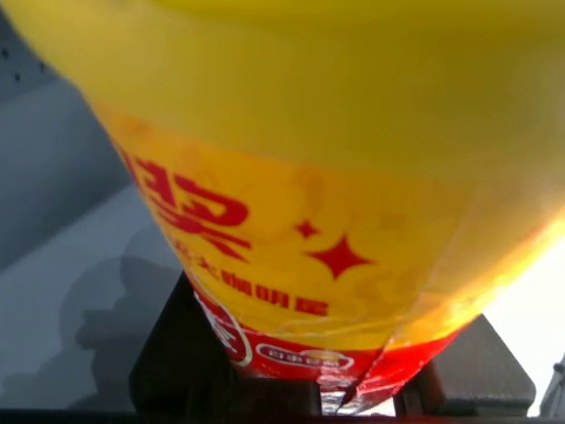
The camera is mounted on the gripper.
Can you tell how far the point at (21, 205) is from the camera? Roughly is fine. Write numbers in words.
=> Twenty-six centimetres.
whats closer to the camera the point at (68, 205) or the point at (146, 376)
=> The point at (146, 376).
Depth reading at the point at (493, 395)? Roughly is fine. Write numbers in words.
=> Seven centimetres.
Depth to the point at (60, 363), please. Roughly is fine. Write numbers in words.
=> Twenty-one centimetres.
For this image, determine the depth of the point at (126, 282). Roughly is fine. Write numbers in words.
=> Twenty-four centimetres.
